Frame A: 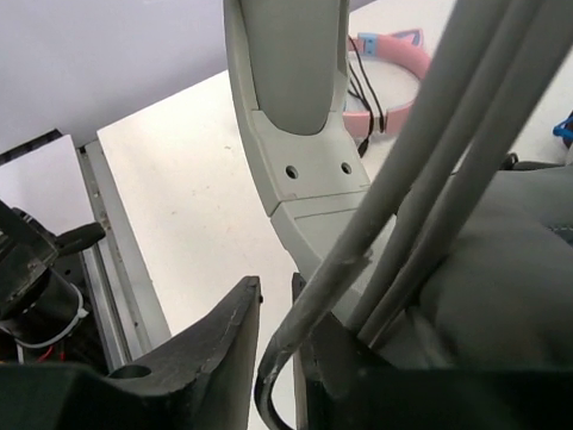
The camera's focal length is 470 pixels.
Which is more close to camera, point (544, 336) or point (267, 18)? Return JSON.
{"value": "point (544, 336)"}

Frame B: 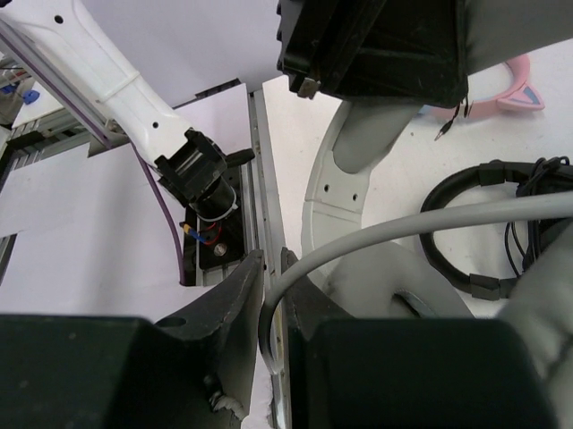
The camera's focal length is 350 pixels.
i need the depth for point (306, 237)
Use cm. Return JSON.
{"value_cm": 18.3}

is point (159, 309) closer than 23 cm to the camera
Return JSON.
{"value": false}

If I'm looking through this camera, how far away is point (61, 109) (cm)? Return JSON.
{"value_cm": 83.7}

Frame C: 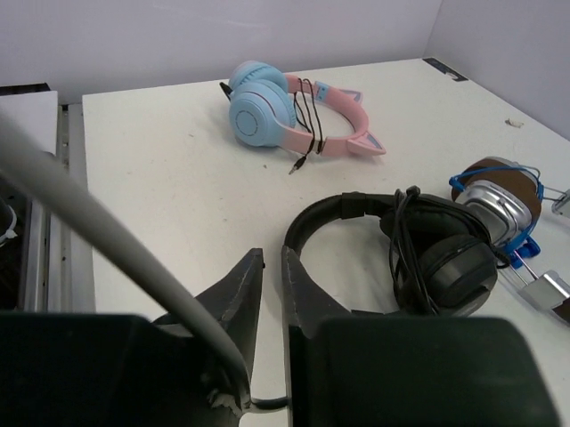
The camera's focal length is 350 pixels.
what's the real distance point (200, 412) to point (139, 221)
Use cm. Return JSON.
{"value_cm": 33.8}

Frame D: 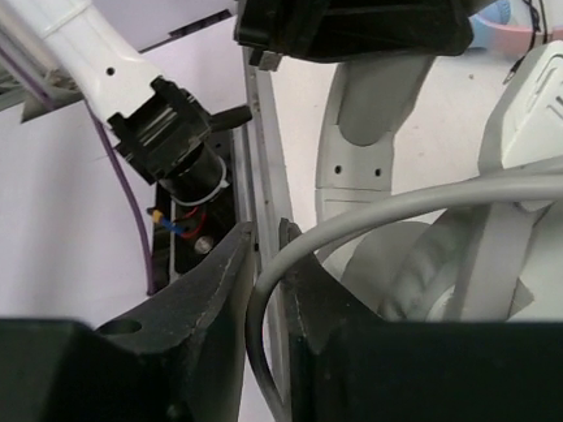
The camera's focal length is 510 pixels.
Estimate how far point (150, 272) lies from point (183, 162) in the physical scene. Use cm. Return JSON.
{"value_cm": 11.8}

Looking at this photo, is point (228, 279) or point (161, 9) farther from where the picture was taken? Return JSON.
{"value": "point (161, 9)"}

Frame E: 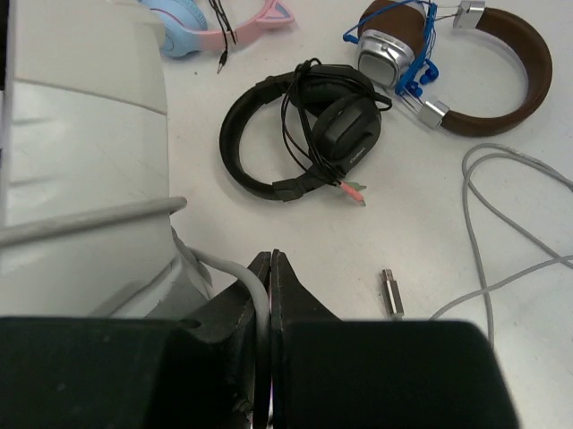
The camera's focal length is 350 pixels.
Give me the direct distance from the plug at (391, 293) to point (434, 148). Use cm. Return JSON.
{"value_cm": 17.7}

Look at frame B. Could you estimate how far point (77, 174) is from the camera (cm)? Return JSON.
{"value_cm": 72.3}

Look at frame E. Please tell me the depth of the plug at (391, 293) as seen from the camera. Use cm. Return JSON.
{"value_cm": 34.7}

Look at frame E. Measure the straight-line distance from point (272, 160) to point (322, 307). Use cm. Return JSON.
{"value_cm": 35.6}

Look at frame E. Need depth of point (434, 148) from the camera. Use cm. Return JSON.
{"value_cm": 40.0}

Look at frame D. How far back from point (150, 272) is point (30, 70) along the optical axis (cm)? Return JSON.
{"value_cm": 21.7}

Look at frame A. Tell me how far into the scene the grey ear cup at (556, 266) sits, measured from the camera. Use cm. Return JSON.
{"value_cm": 8.2}

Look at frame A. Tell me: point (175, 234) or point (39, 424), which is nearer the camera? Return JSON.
{"value": "point (39, 424)"}

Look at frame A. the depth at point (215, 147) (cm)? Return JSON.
{"value_cm": 55.3}

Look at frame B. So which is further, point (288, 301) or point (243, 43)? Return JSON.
{"value": "point (243, 43)"}

